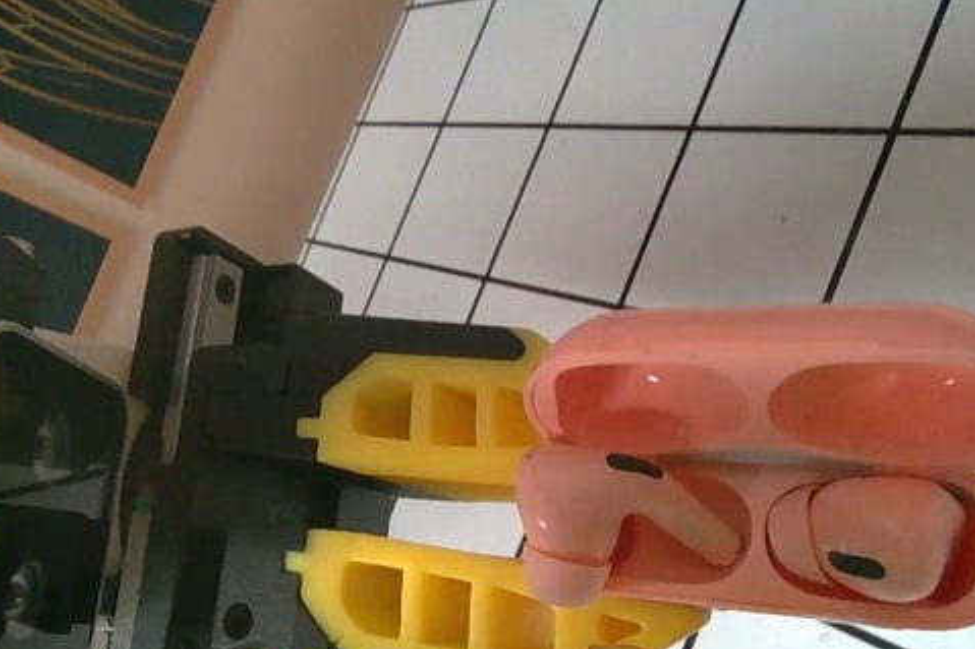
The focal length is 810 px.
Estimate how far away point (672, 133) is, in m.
0.419
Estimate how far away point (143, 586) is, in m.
0.135
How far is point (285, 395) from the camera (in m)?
0.135
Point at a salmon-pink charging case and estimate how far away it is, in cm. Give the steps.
Position in the image: (760, 405)
Opposite edges: (769, 611), (797, 309)
Size in pixels = sqrt((797 - 769)^2 + (611 - 309)^2) = 303 px
Real size ≈ 4.0 cm
Distance from the camera = focal length * real size / size in pixels = 810 * 4.0 / 303 = 10.7 cm
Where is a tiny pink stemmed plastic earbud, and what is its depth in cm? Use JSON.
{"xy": [575, 493], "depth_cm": 10.5}
